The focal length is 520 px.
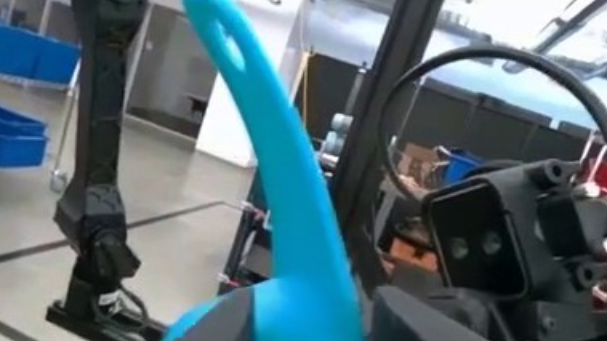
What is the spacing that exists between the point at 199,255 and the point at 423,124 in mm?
2242

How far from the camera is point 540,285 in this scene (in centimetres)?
18.1

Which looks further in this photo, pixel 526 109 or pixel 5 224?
pixel 526 109

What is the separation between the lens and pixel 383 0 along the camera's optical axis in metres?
5.168

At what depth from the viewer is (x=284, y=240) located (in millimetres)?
107

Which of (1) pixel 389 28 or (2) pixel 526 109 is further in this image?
(2) pixel 526 109

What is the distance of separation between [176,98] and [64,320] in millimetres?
5516

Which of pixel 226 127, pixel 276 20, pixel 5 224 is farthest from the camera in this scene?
pixel 226 127

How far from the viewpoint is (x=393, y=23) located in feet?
1.578

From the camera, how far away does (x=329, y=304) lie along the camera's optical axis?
0.101m

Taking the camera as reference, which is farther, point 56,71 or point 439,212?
point 56,71

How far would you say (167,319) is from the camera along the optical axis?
2.347 m

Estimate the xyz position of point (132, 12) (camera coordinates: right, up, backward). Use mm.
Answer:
(-171, 156, -516)

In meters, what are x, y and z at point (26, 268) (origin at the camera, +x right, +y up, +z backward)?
(-1.371, -0.479, -2.418)

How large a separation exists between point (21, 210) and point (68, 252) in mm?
641

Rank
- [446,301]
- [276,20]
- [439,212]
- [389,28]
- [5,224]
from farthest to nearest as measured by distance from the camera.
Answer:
[276,20]
[5,224]
[389,28]
[439,212]
[446,301]

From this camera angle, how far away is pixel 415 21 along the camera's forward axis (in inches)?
18.67

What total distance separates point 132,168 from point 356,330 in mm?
5156

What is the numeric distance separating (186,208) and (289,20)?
7.753 ft

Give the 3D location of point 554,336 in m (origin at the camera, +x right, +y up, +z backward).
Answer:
(0.079, -0.053, -0.165)

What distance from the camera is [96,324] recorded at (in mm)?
560

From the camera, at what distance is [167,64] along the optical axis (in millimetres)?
5806

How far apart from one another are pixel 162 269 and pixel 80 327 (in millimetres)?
2433
